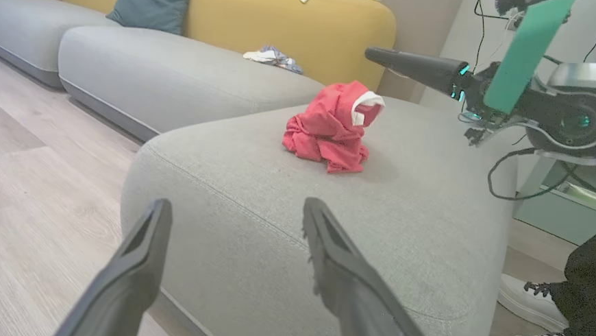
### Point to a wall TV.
The camera can't see the wall TV from here.

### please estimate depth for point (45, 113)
49.9 in

